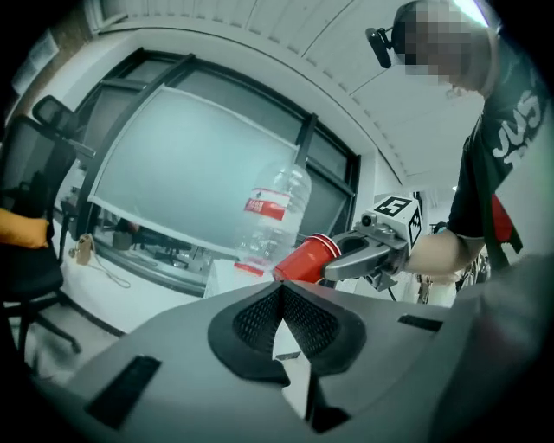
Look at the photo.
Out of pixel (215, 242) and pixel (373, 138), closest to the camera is pixel (215, 242).
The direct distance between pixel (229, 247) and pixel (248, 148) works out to 87.9 centimetres.
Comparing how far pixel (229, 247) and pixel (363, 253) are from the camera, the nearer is pixel (363, 253).
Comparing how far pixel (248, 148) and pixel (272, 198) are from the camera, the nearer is pixel (272, 198).
